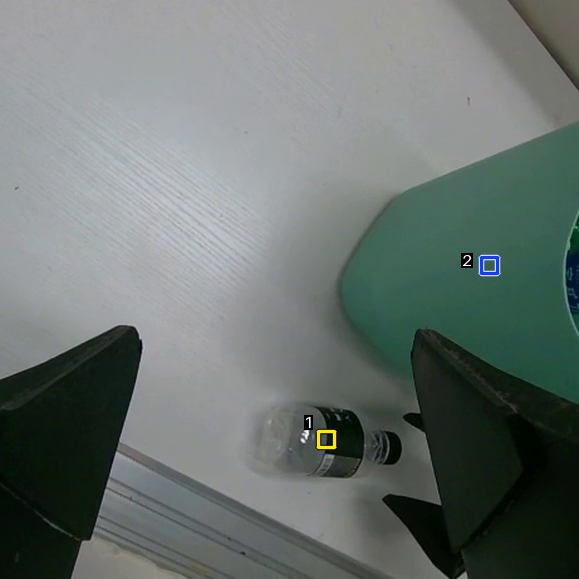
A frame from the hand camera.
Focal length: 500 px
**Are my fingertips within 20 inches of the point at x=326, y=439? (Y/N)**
Y

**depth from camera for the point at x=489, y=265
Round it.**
approx. 13 inches

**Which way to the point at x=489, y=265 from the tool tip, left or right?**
right

